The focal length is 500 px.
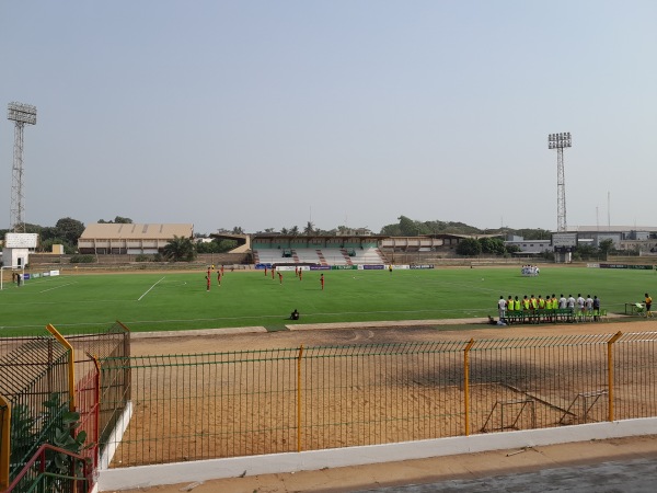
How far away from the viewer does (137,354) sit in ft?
58.1

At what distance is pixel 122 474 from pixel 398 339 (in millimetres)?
14427

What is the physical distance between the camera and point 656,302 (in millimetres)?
34594

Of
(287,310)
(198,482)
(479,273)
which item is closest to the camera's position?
(198,482)

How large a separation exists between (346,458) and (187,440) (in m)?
3.16

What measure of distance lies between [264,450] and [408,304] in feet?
82.3

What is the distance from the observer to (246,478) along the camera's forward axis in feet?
27.8

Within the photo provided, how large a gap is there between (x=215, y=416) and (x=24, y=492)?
5684 mm

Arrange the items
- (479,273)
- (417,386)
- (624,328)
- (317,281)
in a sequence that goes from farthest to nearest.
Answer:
(479,273) → (317,281) → (624,328) → (417,386)

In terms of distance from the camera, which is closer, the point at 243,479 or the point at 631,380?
the point at 243,479

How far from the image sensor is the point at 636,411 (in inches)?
453

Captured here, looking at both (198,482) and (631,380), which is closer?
(198,482)

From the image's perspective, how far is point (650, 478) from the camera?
8195 millimetres

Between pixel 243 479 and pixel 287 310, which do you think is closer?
pixel 243 479

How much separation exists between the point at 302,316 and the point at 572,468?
2031cm

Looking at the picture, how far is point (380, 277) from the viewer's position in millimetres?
60094

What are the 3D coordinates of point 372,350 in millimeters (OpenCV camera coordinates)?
(1619, 3777, 18328)

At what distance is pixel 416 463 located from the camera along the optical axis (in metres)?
8.95

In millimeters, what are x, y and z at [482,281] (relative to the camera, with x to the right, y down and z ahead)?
(16537, 3708, 53969)

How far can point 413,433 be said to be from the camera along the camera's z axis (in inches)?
399

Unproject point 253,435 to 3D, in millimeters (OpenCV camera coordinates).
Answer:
(-1507, 3794, 10086)

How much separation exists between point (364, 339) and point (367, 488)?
43.2 feet

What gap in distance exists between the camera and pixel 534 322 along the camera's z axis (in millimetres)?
26547
